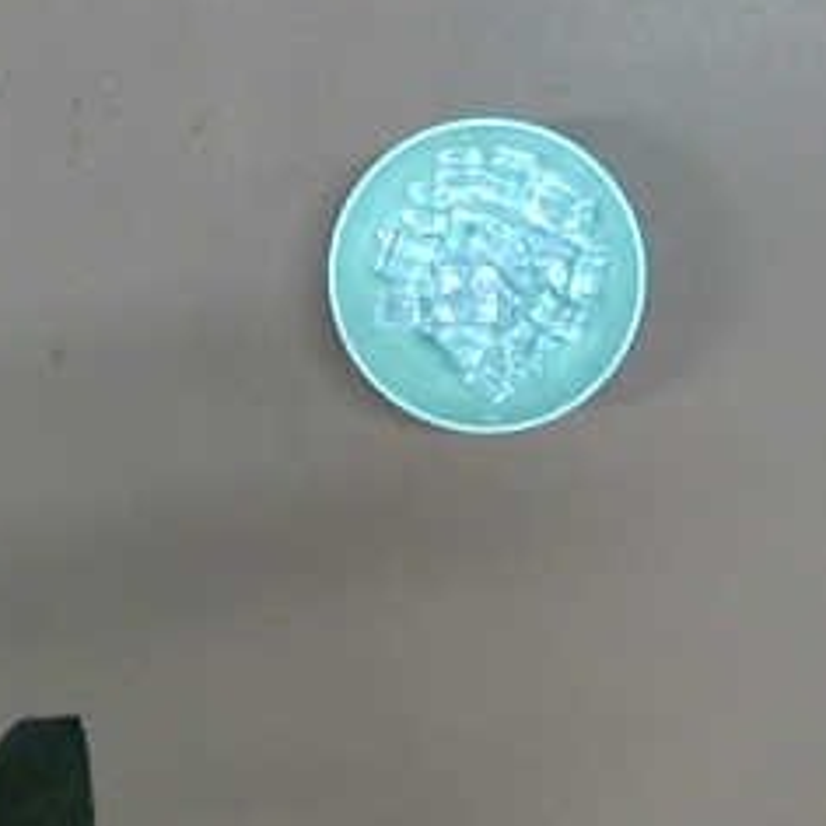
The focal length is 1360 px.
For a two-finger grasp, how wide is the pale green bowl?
13.7 cm

